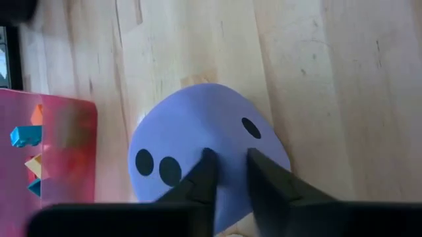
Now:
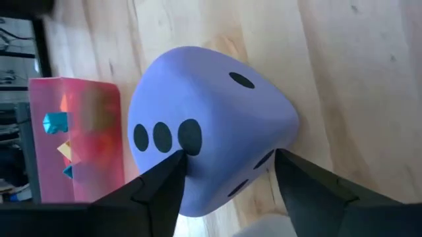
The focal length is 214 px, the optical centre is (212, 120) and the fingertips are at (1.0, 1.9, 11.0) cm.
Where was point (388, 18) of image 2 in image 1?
[326, 83]
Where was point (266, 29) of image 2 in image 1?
[236, 76]
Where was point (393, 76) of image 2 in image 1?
[329, 127]
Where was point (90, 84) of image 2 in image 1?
[69, 101]
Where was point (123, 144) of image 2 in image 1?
[97, 162]
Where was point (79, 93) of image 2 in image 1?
[56, 109]
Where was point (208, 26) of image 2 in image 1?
[187, 64]
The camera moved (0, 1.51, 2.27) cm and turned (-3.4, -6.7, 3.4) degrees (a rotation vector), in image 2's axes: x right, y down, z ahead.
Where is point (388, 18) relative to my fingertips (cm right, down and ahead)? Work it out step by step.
In image 1: (326, 83)
Lens distortion: small
With the camera's turn undone = (326, 83) rotated by (3.4, 6.7, -3.4) degrees = (359, 58)
Shift in y = 58 − 18 = 40 px
Pixels from centre = 58 − 120 = -62 px
Depth = (focal length × move down − pixels from centre × move ahead) ÷ shift = (214 × 1.51 − (-62) × 2.27) ÷ 40 = (323.14 − (-140.74)) ÷ 40 = 463.88 ÷ 40 = 11.6 cm
Right of the camera = (x − centre x) × depth ÷ focal length = (388 − 212) × 11.6 ÷ 214 = 9.5 cm
Down from the camera = (y − centre y) × depth ÷ focal length = (18 − 120) × 11.6 ÷ 214 = -5.5 cm
Offset = (right, down, depth) − fingertips = (9.5, -5.5, 11.6) − (1.0, 1.9, 11.0) = (8.5, -7.4, 0.6) cm
If I closed now, would that point be between the fingertips? no
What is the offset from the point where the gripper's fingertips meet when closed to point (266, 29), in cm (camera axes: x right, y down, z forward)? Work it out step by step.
In image 1: (236, 76)
Lens distortion: small
With the camera's turn undone = (236, 76) rotated by (3.4, 6.7, -3.4) degrees = (259, 59)
Shift in y = 59 − 29 = 30 px
Pixels from centre = 59 − 120 = -61 px
Depth = (focal length × move down − pixels from centre × move ahead) ÷ shift = (214 × 1.51 − (-61) × 2.27) ÷ 30 = (323.14 − (-138.47)) ÷ 30 = 461.61 ÷ 30 = 15.4 cm
Right of the camera = (x − centre x) × depth ÷ focal length = (266 − 212) × 15.4 ÷ 214 = 3.9 cm
Down from the camera = (y − centre y) × depth ÷ focal length = (29 − 120) × 15.4 ÷ 214 = -6.5 cm
Offset = (right, down, depth) − fingertips = (3.9, -6.5, 15.4) − (1.0, 1.9, 11.0) = (2.9, -8.4, 4.4) cm
If I closed now, would that point be between the fingertips? no
